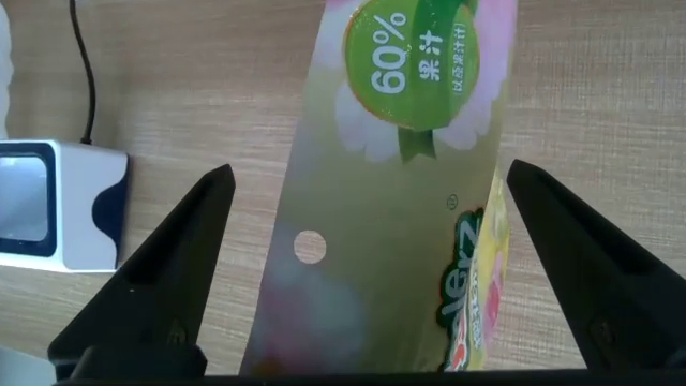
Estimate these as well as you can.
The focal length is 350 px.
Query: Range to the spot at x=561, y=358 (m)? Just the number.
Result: 0.215
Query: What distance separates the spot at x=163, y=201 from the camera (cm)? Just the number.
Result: 30.7
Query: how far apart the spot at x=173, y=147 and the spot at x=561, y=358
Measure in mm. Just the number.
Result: 327
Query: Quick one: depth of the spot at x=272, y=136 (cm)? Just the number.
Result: 27.9
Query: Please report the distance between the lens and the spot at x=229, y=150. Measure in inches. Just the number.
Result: 11.4
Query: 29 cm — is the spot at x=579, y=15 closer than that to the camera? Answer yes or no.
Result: yes
